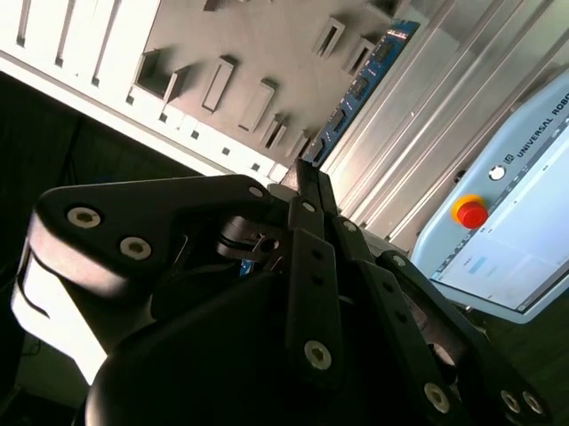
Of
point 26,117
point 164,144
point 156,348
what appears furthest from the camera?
point 26,117

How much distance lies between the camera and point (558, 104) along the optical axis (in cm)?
33.5

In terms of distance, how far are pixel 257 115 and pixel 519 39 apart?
0.898 ft

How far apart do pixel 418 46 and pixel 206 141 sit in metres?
0.249

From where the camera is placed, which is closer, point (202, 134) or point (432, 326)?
point (432, 326)

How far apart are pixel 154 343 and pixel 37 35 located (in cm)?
43.3

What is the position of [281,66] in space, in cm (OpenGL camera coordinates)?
(-0.2, 14.8, -36.0)

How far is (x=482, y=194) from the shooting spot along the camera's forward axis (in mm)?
385

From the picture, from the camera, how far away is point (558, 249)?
1.429 feet

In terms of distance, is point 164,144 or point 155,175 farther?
point 155,175

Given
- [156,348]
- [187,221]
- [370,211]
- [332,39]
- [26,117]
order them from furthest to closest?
[26,117] > [370,211] > [332,39] > [187,221] > [156,348]

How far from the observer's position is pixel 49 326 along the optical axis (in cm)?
8.1

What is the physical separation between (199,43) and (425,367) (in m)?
0.362

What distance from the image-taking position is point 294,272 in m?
0.087

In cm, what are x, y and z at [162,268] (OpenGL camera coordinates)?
(-2.5, -1.2, -7.3)

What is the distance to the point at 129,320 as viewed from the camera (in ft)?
0.233

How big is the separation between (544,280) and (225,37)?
1.623 feet

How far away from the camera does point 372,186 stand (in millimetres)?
431

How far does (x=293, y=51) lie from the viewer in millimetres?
353

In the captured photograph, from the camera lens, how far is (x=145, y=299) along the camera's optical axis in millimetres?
74

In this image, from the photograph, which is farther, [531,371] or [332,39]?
[531,371]

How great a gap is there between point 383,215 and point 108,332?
41.5cm

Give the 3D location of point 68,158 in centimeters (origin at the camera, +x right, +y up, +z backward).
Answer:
(-79.1, 19.0, -128.1)
